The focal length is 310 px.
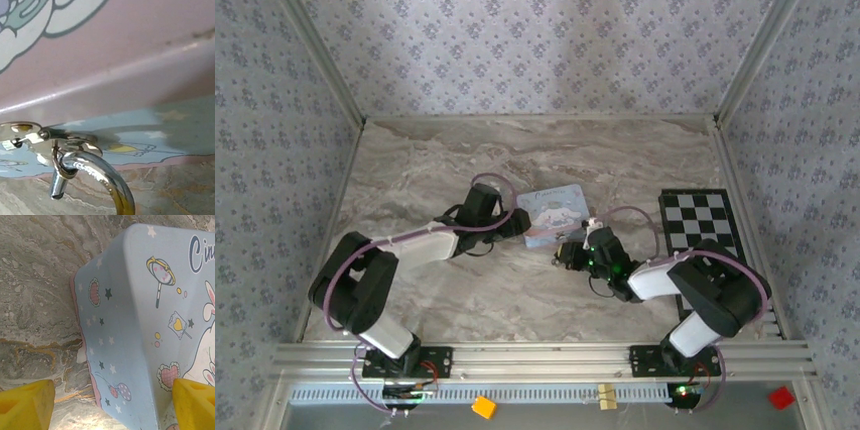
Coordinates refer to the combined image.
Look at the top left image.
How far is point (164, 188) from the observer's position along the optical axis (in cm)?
11.1

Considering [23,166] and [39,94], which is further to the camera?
[23,166]

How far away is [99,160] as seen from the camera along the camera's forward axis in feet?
0.257

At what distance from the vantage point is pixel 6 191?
0.165 m

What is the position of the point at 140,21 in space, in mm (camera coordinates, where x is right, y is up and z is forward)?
(5, 12, 44)

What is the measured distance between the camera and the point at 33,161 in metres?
0.111

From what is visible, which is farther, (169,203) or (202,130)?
(169,203)

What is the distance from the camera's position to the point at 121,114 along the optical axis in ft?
0.203

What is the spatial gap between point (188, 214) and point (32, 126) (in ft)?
0.214

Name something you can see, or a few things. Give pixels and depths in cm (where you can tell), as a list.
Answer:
- padlock [116, 193]
- small metal hasp [21, 136]: 7.1 cm

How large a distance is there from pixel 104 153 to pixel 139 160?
0.015 meters

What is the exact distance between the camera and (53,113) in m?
0.060

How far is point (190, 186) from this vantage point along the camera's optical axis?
10.5 centimetres

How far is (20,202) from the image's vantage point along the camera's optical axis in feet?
0.512

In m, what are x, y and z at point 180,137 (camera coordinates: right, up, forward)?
(0.019, -0.008, 0.079)

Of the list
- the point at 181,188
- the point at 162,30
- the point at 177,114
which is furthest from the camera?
the point at 181,188

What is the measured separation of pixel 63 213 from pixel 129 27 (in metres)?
0.111

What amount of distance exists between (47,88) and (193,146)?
0.052 metres
